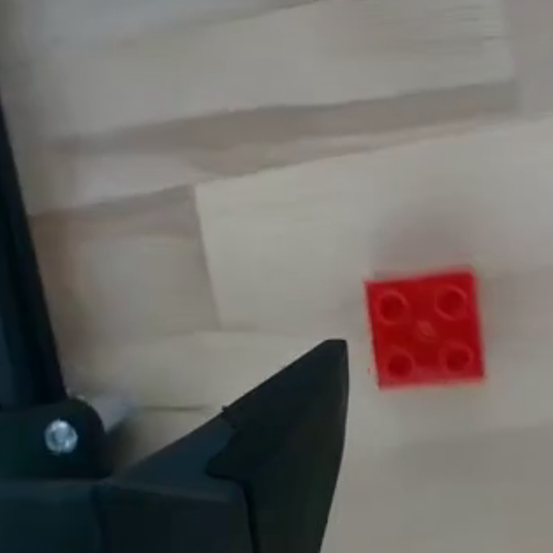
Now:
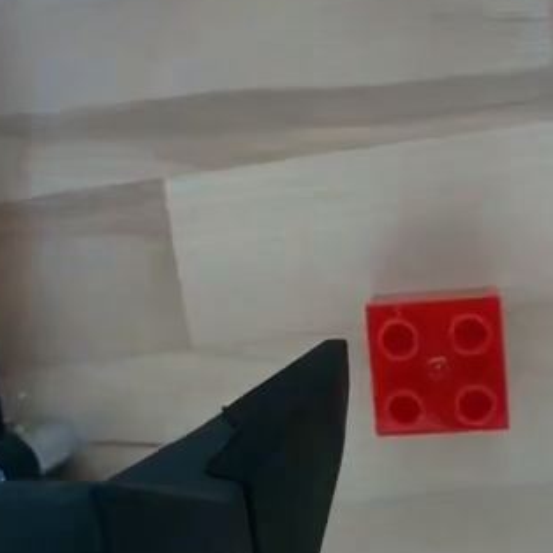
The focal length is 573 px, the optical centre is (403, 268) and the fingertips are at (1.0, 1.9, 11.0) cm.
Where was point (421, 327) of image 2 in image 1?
[410, 298]
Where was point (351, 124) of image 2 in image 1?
[346, 132]
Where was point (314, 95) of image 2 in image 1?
[314, 110]
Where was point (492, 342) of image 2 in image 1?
[470, 309]
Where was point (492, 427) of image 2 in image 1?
[473, 377]
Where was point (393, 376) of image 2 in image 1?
[389, 338]
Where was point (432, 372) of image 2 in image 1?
[421, 334]
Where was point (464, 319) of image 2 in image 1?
[446, 291]
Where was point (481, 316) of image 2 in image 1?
[460, 288]
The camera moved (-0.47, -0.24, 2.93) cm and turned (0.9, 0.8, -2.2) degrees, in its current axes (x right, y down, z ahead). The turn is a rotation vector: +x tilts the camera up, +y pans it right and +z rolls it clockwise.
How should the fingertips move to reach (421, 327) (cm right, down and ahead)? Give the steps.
Match in image 1: (410, 298)
Lens distortion: small
Without the rotation = (410, 298) rotated by (-0.9, -0.8, 2.2) degrees = (401, 307)
Disparity in x = 401 − 421 = -20 px
Pixels from centre = 401 − 403 = -2 px
Depth = (focal length × move right − pixels from centre × move ahead) / disparity = (573 × (-0.47) − (-2) × 2.93) / (-20) = (-269.31 − (-5.86)) / (-20) = -263.45 / (-20) = 13.2 cm
Right of the camera = (x − centre x) × depth / focal length = (421 − 403) × 13.2 / 573 = 0.4 cm
Down from the camera = (y − centre y) × depth / focal length = (327 − 268) × 13.2 / 573 = 1.4 cm
From the fingertips = (right, down, depth) − fingertips = (0.4, 1.4, 13.2) − (1.0, 1.9, 11.0) = (-0.6, -0.5, 2.2) cm
If I closed now, would that point be between the fingertips? no
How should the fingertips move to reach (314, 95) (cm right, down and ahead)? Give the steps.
Match in image 1: (314, 110)
Lens distortion: small
Without the rotation = (314, 110) rotated by (-0.9, -0.8, 2.2) degrees = (312, 116)
Disparity in y = 116 − 95 = 21 px
Pixels from centre = 116 − 268 = -152 px
Depth = (focal length × move down − pixels from centre × move ahead) / disparity = (573 × (-0.24) − (-152) × 2.93) / 21 = (-137.52 − (-445.36)) / 21 = 307.84 / 21 = 14.7 cm
Right of the camera = (x − centre x) × depth / focal length = (314 − 403) × 14.7 / 573 = -2.3 cm
Down from the camera = (y − centre y) × depth / focal length = (95 − 268) × 14.7 / 573 = -4.4 cm
From the fingertips = (right, down, depth) − fingertips = (-2.3, -4.4, 14.7) − (1.0, 1.9, 11.0) = (-3.3, -6.3, 3.7) cm
If I closed now, would that point be between the fingertips? no
